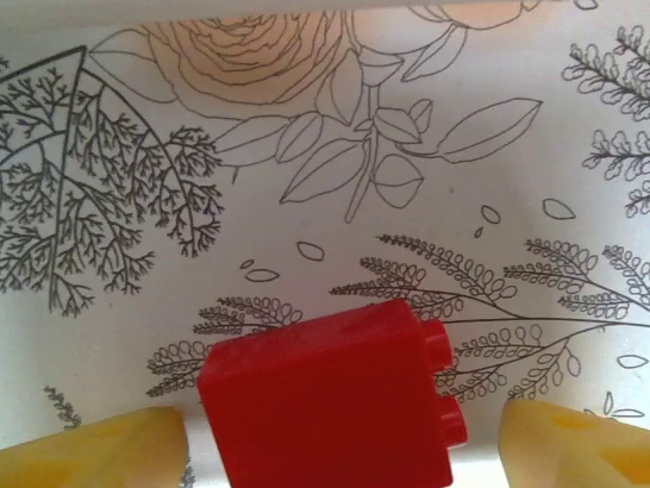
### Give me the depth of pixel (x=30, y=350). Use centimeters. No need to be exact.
9 cm.

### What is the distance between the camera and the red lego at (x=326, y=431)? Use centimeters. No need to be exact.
8 cm.

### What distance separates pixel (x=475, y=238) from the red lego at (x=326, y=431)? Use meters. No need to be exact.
0.04 m.

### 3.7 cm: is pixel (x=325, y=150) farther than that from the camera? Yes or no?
Yes.

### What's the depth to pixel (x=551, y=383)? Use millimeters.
94 mm.

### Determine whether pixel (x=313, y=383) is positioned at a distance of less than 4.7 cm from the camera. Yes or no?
No.

